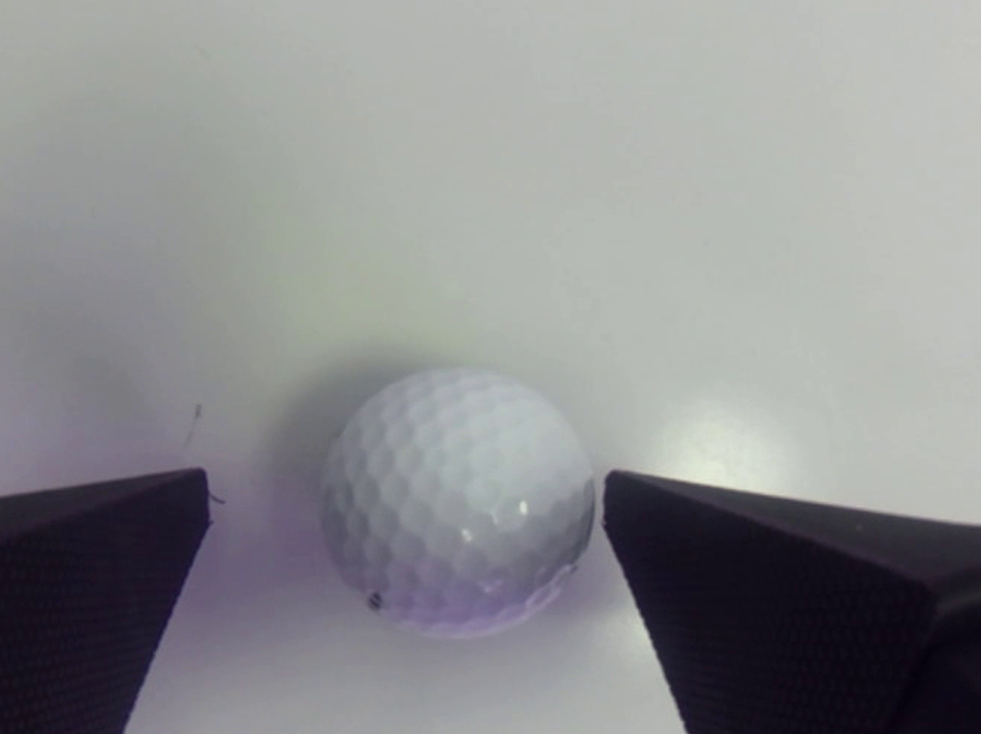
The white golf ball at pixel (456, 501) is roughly 43 mm across.
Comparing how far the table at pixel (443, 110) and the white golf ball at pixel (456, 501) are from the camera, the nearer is the white golf ball.
